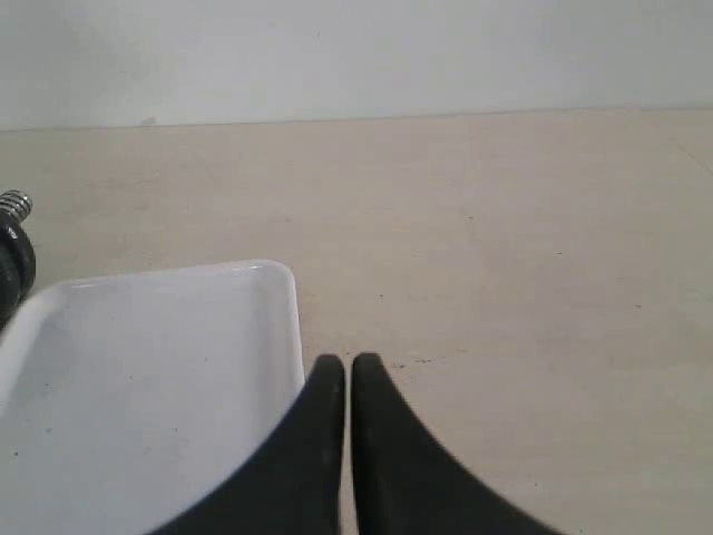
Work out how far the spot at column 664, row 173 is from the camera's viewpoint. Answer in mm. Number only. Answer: 542
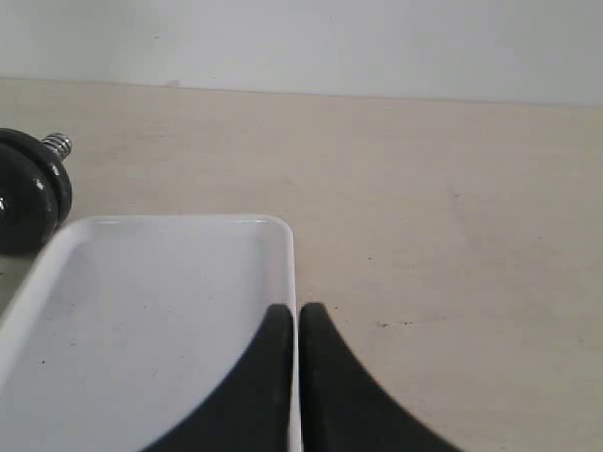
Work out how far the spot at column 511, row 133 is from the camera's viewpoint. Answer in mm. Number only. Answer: 587
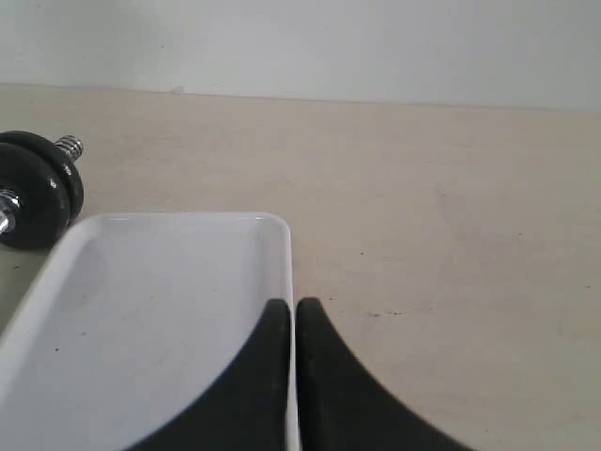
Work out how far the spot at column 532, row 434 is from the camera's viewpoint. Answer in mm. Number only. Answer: 274
